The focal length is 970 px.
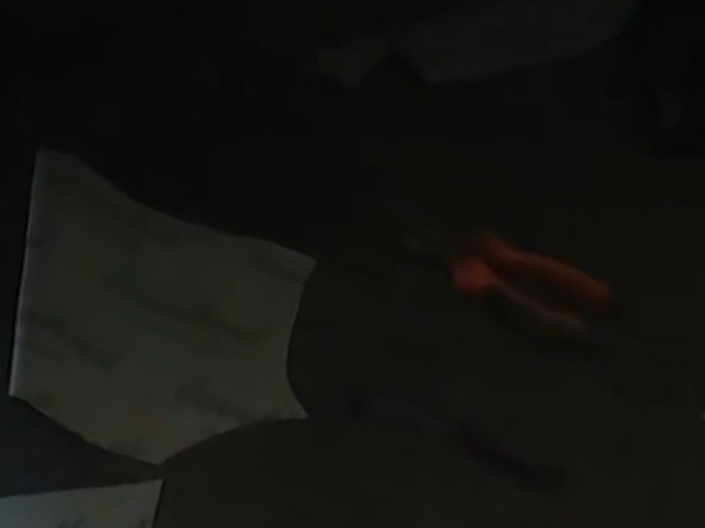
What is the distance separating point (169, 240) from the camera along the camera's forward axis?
0.673m

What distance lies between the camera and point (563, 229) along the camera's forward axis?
77.6cm

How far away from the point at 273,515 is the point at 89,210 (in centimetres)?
25.4

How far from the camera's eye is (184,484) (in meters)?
0.571

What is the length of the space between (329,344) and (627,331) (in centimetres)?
18.3

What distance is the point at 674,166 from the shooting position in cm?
72.1

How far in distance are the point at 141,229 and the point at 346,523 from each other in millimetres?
255

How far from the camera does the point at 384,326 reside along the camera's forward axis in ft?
2.009

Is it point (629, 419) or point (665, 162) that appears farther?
point (665, 162)

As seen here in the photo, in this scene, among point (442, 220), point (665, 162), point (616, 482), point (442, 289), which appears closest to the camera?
point (616, 482)

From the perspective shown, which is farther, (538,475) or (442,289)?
(442,289)

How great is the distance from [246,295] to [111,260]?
3.82 inches

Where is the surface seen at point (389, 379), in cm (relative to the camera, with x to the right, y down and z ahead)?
(2.3, 7.0, 59.1)

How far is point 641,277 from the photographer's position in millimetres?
753

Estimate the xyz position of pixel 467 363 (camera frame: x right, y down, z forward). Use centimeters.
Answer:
(7.0, 6.1, 59.4)

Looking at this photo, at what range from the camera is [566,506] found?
1.795ft

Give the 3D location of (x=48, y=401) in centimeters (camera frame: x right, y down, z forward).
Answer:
(-18.5, 8.3, 58.3)

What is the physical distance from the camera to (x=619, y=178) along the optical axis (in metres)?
0.738

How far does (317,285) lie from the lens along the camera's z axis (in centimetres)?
63.5

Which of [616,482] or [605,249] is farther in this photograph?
[605,249]

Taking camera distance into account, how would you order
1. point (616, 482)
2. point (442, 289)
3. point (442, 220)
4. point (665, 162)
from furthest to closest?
point (442, 220), point (665, 162), point (442, 289), point (616, 482)

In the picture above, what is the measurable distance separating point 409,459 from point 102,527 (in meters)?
0.181

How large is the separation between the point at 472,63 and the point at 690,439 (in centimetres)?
34.3
